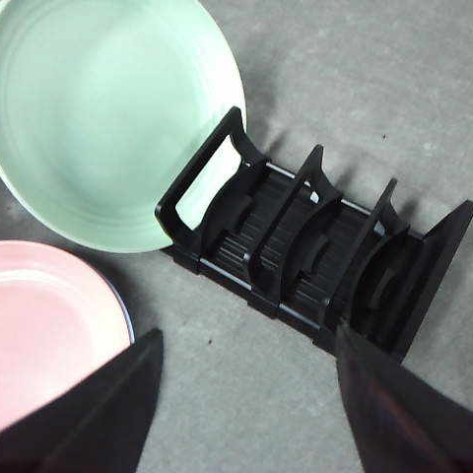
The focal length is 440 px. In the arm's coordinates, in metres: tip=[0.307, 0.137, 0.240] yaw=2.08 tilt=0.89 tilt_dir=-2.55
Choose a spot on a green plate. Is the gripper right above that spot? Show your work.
Green plate: at (100, 94)
Where the gripper would land: (274, 428)
Gap right in the image ≈ -0.118 m
Gap up in the image ≈ 0.209 m
Image right, in the arm's axes = (cos(yaw), sin(yaw)) = (cos(2.08), sin(2.08)) = (-0.487, 0.873)
Image up, in the arm's axes = (-sin(yaw), cos(yaw)) = (-0.873, -0.487)
Move = gap right × image right + gap up × image up = -0.118 × (-0.487, 0.873) + 0.209 × (-0.873, -0.487) = (-0.125, -0.205) m
Goal = tip + move = (0.307, 0.137) + (-0.125, -0.205) = (0.182, -0.068) m
Length of the move = √((-0.125)² + (-0.205)²) = 0.240 m
Lined up (within 0.02 m)? 0.240 ≥ 0.02, so no
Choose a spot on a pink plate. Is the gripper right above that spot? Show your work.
Pink plate: at (24, 319)
Where the gripper would land: (274, 428)
Gap right in the image ≈ -0.190 m
Gap up in the image ≈ 0.074 m
Image right, in the arm's axes = (cos(yaw), sin(yaw)) = (cos(2.08), sin(2.08)) = (-0.487, 0.873)
Image up, in the arm's axes = (-sin(yaw), cos(yaw)) = (-0.873, -0.487)
Move = gap right × image right + gap up × image up = -0.190 × (-0.487, 0.873) + 0.074 × (-0.873, -0.487) = (0.028, -0.202) m
Goal = tip + move = (0.307, 0.137) + (0.028, -0.202) = (0.335, -0.065) m
Length of the move = √(0.028² + (-0.202)²) = 0.204 m
Lined up (within 0.02 m)? 0.204 ≥ 0.02, so no
